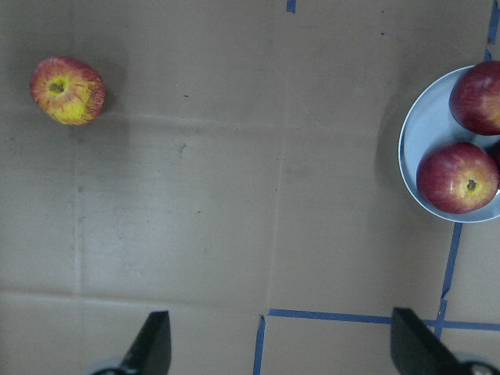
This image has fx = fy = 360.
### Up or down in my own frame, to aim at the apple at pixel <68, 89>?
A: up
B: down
A: up

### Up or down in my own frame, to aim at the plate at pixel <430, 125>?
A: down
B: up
B: up

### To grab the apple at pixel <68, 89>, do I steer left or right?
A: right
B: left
B: left

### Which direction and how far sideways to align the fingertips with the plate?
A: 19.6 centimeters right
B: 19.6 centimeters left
A: 19.6 centimeters right

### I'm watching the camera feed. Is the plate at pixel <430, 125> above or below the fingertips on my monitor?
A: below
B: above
B: above

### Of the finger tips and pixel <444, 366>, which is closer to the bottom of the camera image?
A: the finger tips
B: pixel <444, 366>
B: pixel <444, 366>

